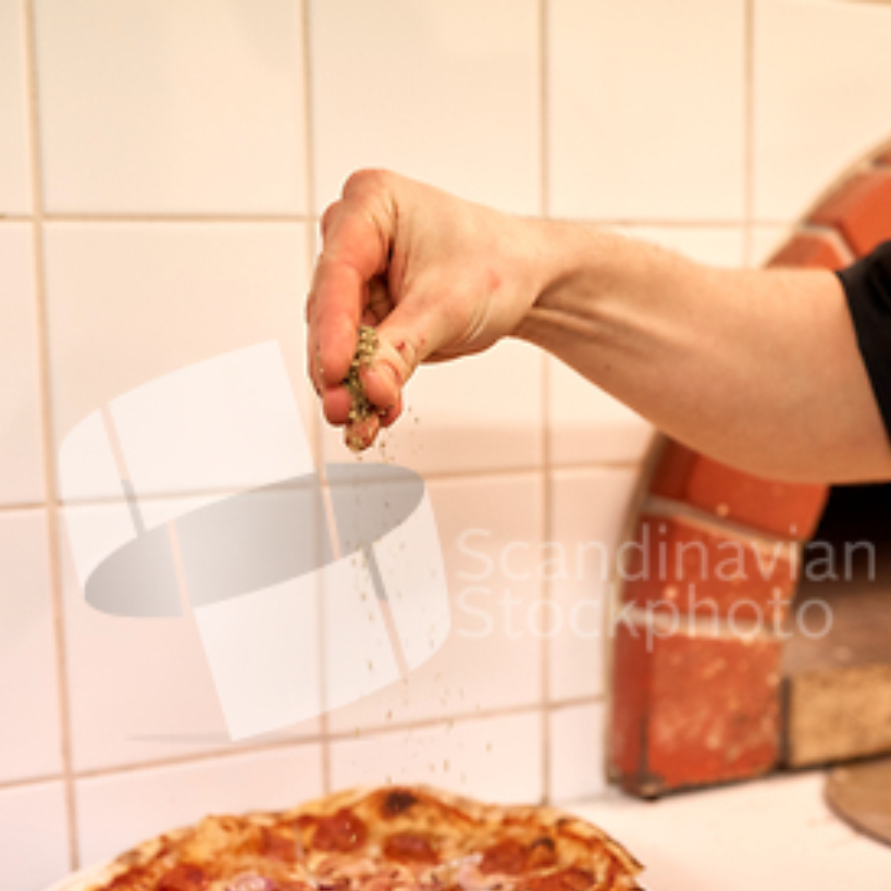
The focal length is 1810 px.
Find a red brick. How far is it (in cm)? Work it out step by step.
Location: (709, 572)
Edges: (625, 553), (794, 589)
Size in the image = √((794 - 625)² + (589 - 553)²) = 173 px
True size ≈ 10.5 cm
Depth = focal length · true size / size in the image = 1810 · 10.5 / 173 = 109.9 cm
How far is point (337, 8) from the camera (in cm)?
98.1
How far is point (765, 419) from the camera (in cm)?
95.5
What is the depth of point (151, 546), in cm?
98.1
